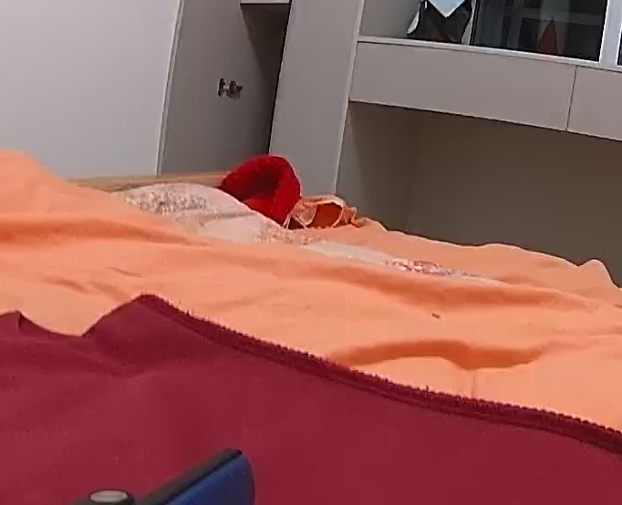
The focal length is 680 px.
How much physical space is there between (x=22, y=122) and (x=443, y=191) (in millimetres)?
1514

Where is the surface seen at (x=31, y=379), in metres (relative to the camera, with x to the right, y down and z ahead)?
(-0.146, 0.061, 0.323)

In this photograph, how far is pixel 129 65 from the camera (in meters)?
2.114

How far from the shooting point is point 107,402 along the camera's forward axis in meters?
0.326

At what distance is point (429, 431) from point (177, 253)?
39.4cm

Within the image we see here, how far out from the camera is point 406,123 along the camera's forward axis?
2.427 metres

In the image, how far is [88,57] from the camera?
1982 mm

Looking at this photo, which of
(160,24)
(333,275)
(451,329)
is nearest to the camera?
(451,329)

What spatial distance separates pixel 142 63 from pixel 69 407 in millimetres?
2020

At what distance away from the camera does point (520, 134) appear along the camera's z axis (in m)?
2.313

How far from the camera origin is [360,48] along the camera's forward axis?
2085 mm

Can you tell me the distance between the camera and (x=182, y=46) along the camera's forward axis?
2248 mm

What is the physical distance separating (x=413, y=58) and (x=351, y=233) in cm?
85.6

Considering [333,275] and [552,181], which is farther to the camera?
[552,181]

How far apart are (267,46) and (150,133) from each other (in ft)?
2.031

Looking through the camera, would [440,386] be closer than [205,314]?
Yes

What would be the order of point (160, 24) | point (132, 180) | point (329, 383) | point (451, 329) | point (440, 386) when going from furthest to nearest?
point (160, 24), point (132, 180), point (451, 329), point (440, 386), point (329, 383)

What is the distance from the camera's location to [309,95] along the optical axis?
2.195m

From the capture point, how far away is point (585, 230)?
7.259ft

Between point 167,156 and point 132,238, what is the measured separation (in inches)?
66.03

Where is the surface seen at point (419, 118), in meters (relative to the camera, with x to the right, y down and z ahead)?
(0.394, -0.504, 2.493)

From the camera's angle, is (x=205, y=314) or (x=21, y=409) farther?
(x=205, y=314)

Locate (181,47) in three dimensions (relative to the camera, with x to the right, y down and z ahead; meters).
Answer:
(-0.468, -0.700, 2.251)
